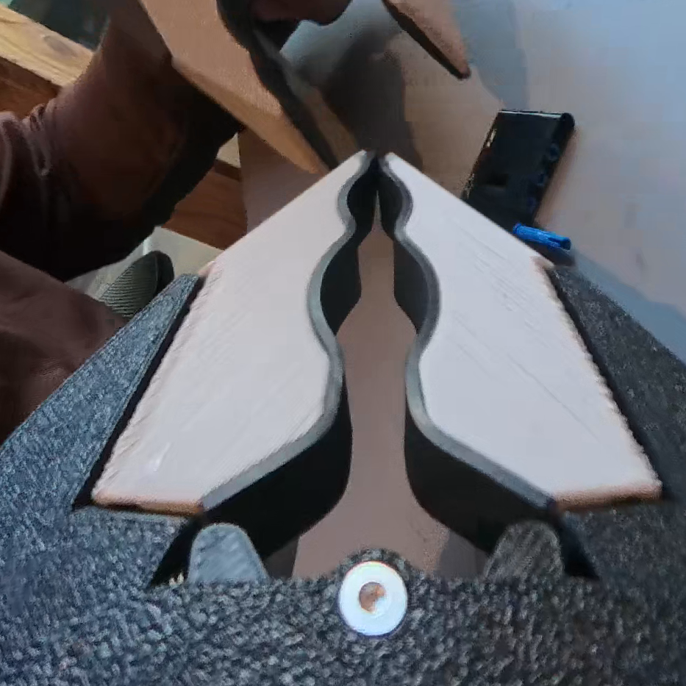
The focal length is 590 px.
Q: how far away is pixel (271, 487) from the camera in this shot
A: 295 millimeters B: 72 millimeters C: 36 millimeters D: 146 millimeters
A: B: 72 millimeters
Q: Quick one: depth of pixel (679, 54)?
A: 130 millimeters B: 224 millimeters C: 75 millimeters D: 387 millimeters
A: A: 130 millimeters
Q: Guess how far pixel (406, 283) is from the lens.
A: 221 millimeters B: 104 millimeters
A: B: 104 millimeters
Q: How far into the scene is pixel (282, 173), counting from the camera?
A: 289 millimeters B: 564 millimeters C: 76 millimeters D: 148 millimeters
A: A: 289 millimeters
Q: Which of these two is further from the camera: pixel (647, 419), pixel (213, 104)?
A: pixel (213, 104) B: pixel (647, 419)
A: A: pixel (213, 104)
